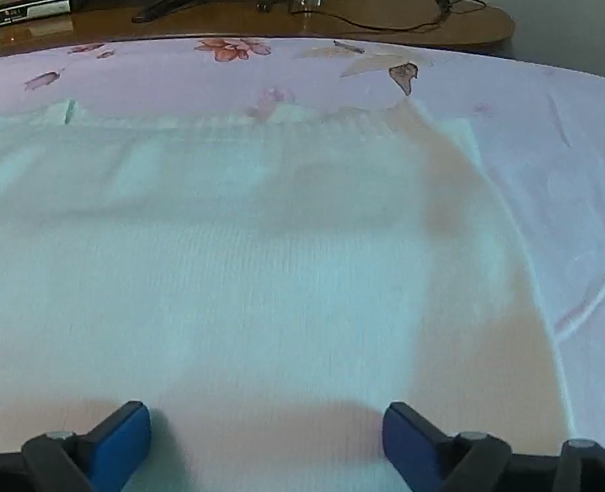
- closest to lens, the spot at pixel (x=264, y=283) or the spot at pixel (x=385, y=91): The spot at pixel (x=264, y=283).
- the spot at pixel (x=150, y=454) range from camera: 13.8 cm.
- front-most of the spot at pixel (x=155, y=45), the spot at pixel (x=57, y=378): The spot at pixel (x=57, y=378).
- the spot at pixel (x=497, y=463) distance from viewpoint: 8.1 cm.
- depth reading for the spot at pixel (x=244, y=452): 14.2 cm.
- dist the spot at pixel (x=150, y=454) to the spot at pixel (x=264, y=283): 8.3 cm.
